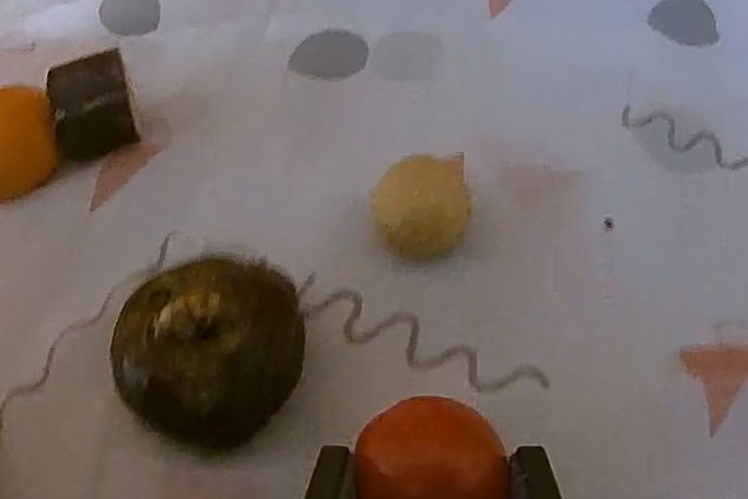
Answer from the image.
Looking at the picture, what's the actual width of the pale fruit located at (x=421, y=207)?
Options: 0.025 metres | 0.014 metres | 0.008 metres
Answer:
0.025 metres
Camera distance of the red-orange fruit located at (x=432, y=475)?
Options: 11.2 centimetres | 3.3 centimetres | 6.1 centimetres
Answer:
11.2 centimetres
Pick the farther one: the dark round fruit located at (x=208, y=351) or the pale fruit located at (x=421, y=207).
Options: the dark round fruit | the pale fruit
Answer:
the pale fruit
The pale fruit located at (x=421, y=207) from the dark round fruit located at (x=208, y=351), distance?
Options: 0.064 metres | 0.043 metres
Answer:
0.064 metres
